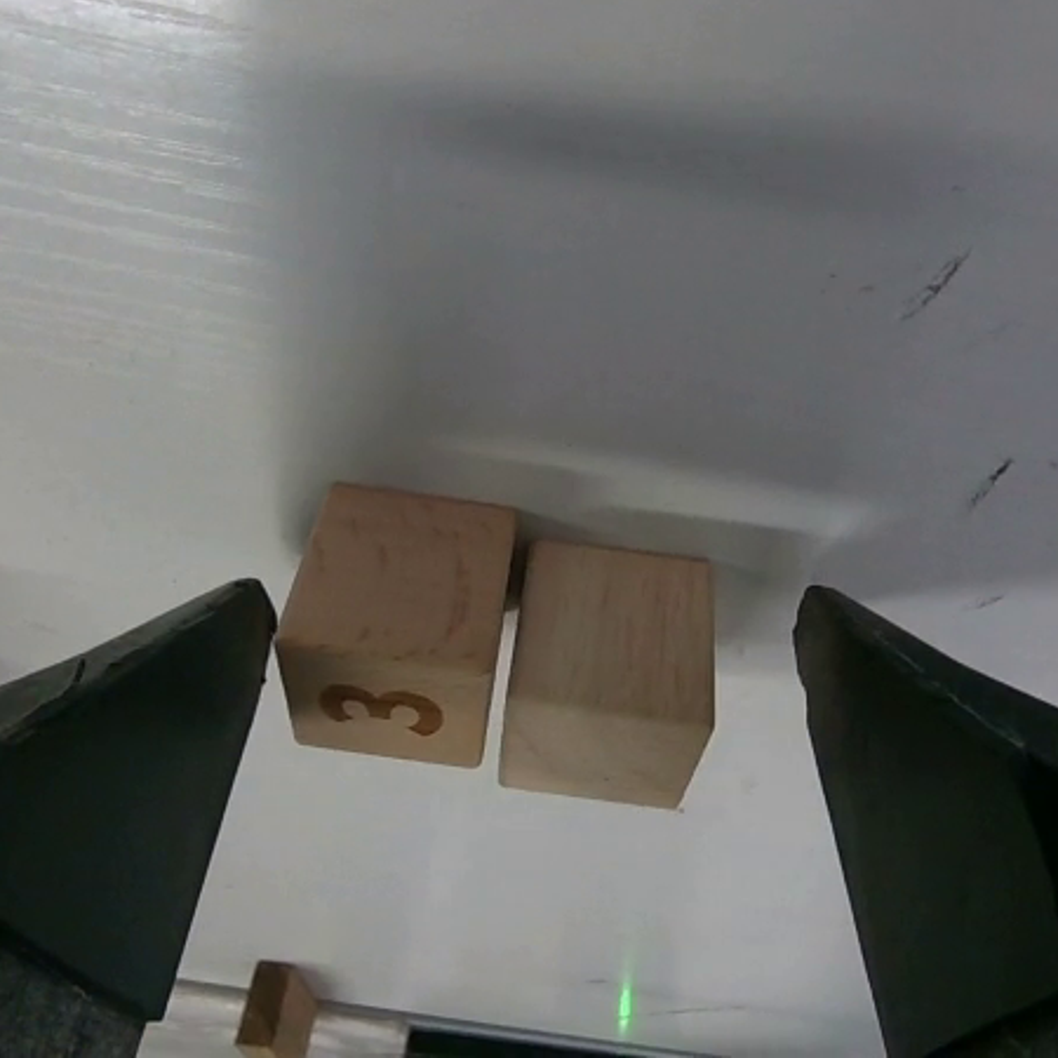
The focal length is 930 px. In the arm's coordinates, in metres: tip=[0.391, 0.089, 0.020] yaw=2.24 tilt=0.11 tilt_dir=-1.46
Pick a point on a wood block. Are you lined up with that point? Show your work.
Wood block: at (607, 718)
Spot straight below the gripper: (528, 603)
Offset right in the picture ≈ 0.014 m
Offset up in the picture ≈ 0.007 m (measured parallel to the ground, though from here the point appears below the landing spot)
Picture right, in the arm's axes = (cos(yaw), sin(yaw)) = (cos(2.24), sin(2.24)) = (-0.620, 0.784)
Picture up, in the arm's axes = (-sin(yaw), cos(yaw)) = (-0.784, -0.620)
Move = offset right × picture right + offset up × picture up = 0.014 × (-0.620, 0.784) + 0.007 × (-0.784, -0.620) = (-0.014, 0.007) m
New position = tip + move = (0.391, 0.089) + (-0.014, 0.007) = (0.377, 0.096) m
Distance to move = √((-0.014)² + 0.007²) = 0.016 m
Lined up (within 0.02 m)? 0.016 < 0.02, so yes
